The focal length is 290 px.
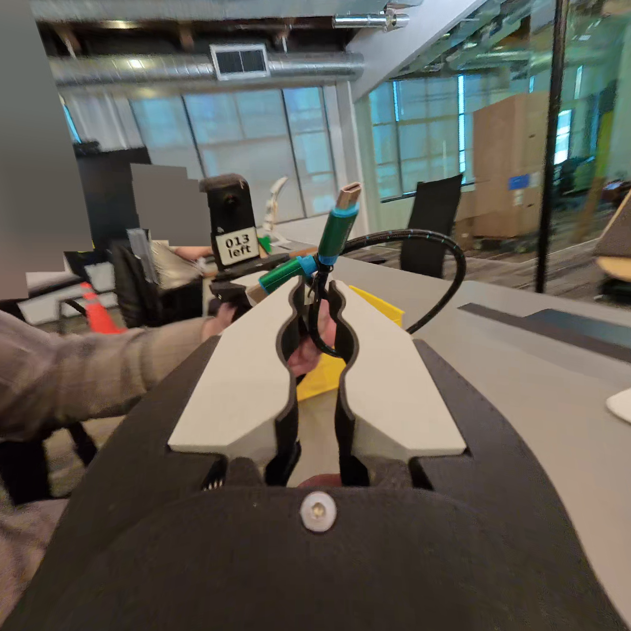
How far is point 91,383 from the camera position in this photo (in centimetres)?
34.2

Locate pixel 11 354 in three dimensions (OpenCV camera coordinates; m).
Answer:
(-0.318, 0.041, 0.309)

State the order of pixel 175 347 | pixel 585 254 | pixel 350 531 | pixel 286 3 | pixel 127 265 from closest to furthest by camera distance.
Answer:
pixel 350 531 → pixel 175 347 → pixel 127 265 → pixel 286 3 → pixel 585 254

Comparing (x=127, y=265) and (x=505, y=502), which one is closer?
(x=505, y=502)

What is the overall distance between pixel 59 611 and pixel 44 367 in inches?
15.63

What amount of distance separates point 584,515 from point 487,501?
308 mm

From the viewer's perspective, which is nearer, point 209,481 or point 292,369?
point 209,481

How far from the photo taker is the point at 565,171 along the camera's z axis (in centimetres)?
402.3

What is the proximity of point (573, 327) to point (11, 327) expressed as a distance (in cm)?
81.7

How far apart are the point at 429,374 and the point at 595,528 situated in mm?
299

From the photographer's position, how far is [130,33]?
3.450m

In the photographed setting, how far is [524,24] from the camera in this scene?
3.885 metres

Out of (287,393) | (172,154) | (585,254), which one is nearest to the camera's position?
(287,393)

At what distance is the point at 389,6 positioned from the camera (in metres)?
3.345

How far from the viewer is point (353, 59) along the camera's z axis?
13.679ft

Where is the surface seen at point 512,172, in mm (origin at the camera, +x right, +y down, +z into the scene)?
(2145, -1551, 3176)

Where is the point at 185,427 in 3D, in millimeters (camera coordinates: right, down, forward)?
(-30, 26, 68)

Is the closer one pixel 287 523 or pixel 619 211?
pixel 287 523

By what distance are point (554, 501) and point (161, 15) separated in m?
3.817

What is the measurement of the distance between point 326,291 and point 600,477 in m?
0.327

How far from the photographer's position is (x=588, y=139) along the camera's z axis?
12.479 feet

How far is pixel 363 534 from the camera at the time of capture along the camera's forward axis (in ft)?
0.156

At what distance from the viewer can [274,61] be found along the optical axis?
150.81 inches
